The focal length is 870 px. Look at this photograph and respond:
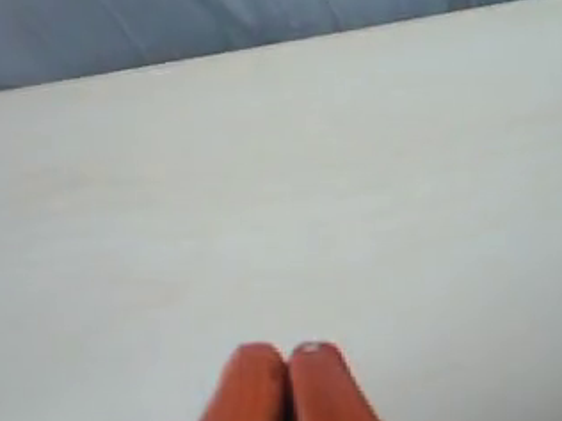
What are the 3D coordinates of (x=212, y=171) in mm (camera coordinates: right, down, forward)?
(-24, -14, 309)

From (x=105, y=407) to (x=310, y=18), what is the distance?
17.5 centimetres

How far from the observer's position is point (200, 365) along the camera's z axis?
28.3 centimetres

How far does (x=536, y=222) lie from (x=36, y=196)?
17.4 centimetres

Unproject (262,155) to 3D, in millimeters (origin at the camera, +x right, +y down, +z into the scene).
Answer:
(-7, -19, 308)

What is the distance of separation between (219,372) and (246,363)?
0.176 meters

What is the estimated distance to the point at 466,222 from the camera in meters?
0.286

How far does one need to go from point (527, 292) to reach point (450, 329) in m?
0.026

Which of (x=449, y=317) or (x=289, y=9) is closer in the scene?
(x=449, y=317)

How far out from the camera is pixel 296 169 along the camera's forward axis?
30.4 cm

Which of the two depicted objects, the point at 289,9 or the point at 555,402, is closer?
the point at 555,402

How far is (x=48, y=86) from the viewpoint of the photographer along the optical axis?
13.17 inches

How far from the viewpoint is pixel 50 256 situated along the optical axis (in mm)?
306

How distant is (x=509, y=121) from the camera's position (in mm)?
296

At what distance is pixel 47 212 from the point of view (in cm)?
31.3

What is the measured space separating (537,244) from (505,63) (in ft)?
0.221

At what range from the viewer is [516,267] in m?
0.278

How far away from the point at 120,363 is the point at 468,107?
0.146 metres

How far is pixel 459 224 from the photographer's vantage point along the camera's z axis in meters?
0.286

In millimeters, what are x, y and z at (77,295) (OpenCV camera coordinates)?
(-69, 29, 299)
